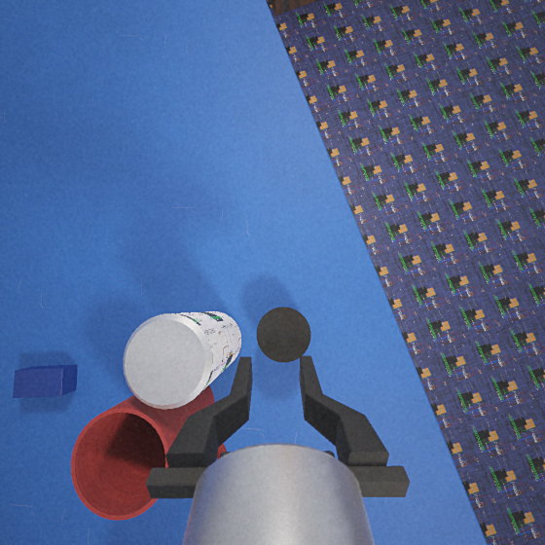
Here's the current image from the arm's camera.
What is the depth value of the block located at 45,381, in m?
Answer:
0.287 m
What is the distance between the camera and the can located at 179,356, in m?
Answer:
0.181 m
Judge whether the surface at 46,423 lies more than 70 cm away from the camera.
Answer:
no
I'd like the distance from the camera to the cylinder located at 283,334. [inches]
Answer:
10.1 in
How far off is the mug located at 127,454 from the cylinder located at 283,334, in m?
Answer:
0.178 m
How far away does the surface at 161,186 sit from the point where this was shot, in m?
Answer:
0.333 m
